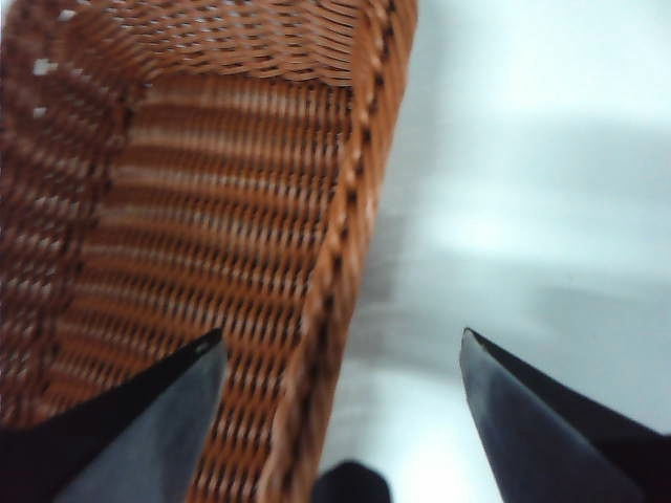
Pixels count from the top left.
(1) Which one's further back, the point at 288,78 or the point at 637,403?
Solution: The point at 288,78
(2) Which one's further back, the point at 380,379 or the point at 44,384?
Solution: The point at 44,384
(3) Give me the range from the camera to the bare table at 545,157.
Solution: 7.8 inches
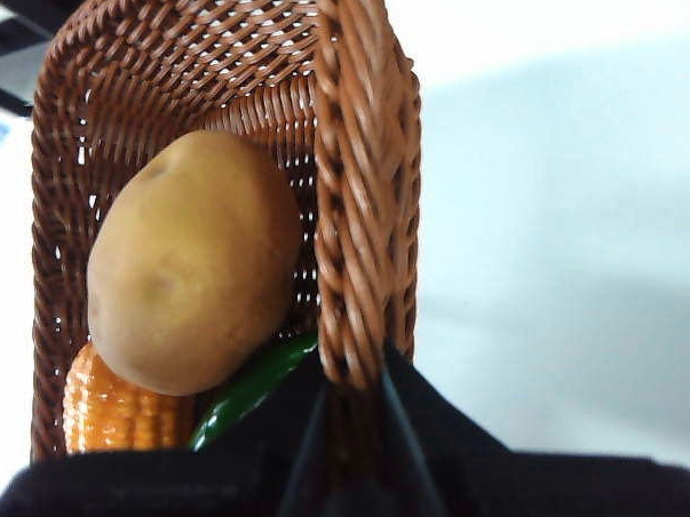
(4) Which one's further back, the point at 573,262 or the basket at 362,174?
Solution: The point at 573,262
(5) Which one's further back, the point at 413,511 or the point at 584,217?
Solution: The point at 584,217
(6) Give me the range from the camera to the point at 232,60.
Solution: 8.5 inches
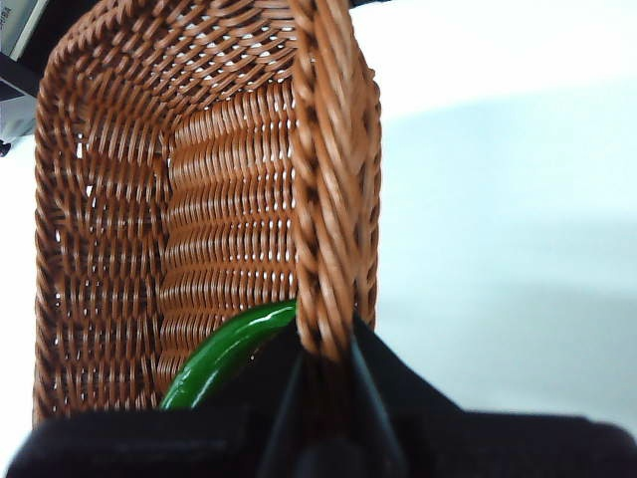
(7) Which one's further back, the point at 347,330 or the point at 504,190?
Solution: The point at 504,190
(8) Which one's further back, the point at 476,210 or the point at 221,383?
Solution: The point at 476,210
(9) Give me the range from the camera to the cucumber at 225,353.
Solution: 6.7 inches
